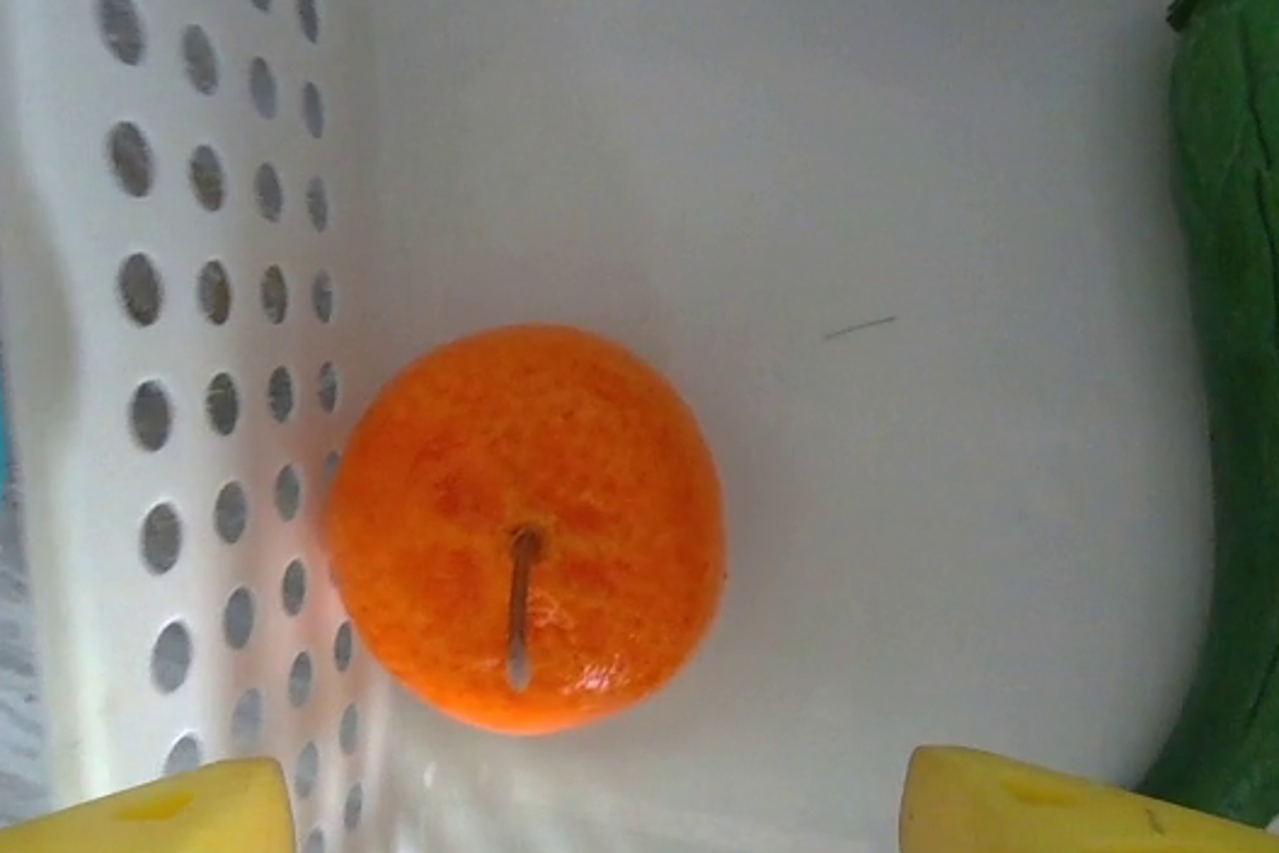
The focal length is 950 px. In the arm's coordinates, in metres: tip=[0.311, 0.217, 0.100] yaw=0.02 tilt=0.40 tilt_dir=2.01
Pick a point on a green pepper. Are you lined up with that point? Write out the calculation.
Green pepper: at (1275, 345)
Going straight down, the gripper lands at: (644, 670)
Offset right in the picture ≈ 0.088 m
Offset up in the picture ≈ 0.044 m
Picture right, in the arm's axes = (cos(yaw), sin(yaw)) = (cos(0.02), sin(0.02)) = (1.000, 0.020)
Picture up, in the arm's axes = (-sin(yaw), cos(yaw)) = (-0.020, 1.000)
Move = offset right * picture right + offset up * picture up = 0.088 * (1.000, 0.020) + 0.044 * (-0.020, 1.000) = (0.087, 0.046) m
Target = tip + move = (0.311, 0.217) + (0.087, 0.046) = (0.398, 0.263) m
Distance to move = sqrt(0.087^2 + 0.046^2) = 0.098 m
Lined up (within 0.02 m)? 0.098 >= 0.02, so no
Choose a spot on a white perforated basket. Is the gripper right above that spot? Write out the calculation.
White perforated basket: at (173, 345)
Going straight down, the gripper lands at: (644, 670)
Offset right in the picture ≈ -0.053 m
Offset up in the picture ≈ 0.046 m
Picture right, in the arm's axes = (cos(yaw), sin(yaw)) = (cos(0.02), sin(0.02)) = (1.000, 0.020)
Picture up, in the arm's axes = (-sin(yaw), cos(yaw)) = (-0.020, 1.000)
Move = offset right * picture right + offset up * picture up = -0.053 * (1.000, 0.020) + 0.046 * (-0.020, 1.000) = (-0.054, 0.045) m
Target = tip + move = (0.311, 0.217) + (-0.054, 0.045) = (0.257, 0.262) m
Distance to move = sqrt((-0.054)^2 + 0.045^2) = 0.070 m
Lined up (within 0.02 m)? 0.070 >= 0.02, so no
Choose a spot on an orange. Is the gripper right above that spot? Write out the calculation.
Orange: at (529, 527)
Going straight down, the gripper lands at: (644, 670)
Offset right in the picture ≈ -0.015 m
Offset up in the picture ≈ 0.021 m
Picture right, in the arm's axes = (cos(yaw), sin(yaw)) = (cos(0.02), sin(0.02)) = (1.000, 0.020)
Picture up, in the arm's axes = (-sin(yaw), cos(yaw)) = (-0.020, 1.000)
Move = offset right * picture right + offset up * picture up = -0.015 * (1.000, 0.020) + 0.021 * (-0.020, 1.000) = (-0.015, 0.021) m
Target = tip + move = (0.311, 0.217) + (-0.015, 0.021) = (0.296, 0.238) m
Distance to move = sqrt((-0.015)^2 + 0.021^2) = 0.026 m
Lined up (within 0.02 m)? 0.026 >= 0.02, so no
